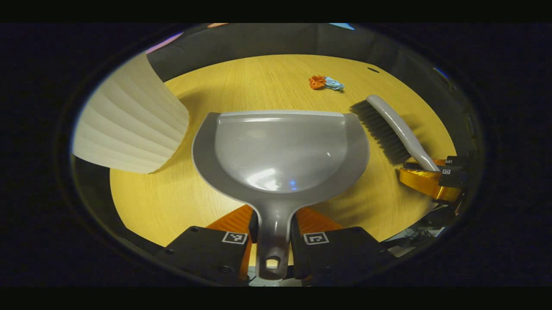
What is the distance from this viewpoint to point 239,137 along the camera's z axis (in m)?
0.177

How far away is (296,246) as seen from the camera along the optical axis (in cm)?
6.1

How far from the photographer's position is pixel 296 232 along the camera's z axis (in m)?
0.079

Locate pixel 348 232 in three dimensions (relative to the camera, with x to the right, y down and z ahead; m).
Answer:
(0.048, 0.057, 0.067)

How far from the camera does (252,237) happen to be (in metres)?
0.088

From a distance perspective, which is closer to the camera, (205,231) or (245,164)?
(205,231)

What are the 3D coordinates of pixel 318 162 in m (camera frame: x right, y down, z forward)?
(0.052, 0.009, 0.158)

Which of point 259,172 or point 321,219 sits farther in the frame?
point 259,172

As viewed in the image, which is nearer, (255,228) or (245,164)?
(255,228)

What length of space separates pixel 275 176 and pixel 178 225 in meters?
0.163

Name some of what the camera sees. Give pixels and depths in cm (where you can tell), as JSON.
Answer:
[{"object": "wooden desktop", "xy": [267, 82]}, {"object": "blue scrap", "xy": [334, 84]}, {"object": "grey dustpan", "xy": [280, 150], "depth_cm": 16.7}, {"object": "small broom", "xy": [390, 128]}, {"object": "orange scrap", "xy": [316, 81]}, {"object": "white ribbed garbage bin", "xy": [129, 120]}]

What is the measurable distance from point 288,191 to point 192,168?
0.139 metres

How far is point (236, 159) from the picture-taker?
0.166 meters

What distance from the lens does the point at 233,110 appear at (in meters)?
0.218

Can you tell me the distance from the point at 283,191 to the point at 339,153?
8.8cm

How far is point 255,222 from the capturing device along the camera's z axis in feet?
0.317

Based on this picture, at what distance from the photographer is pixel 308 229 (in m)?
0.084
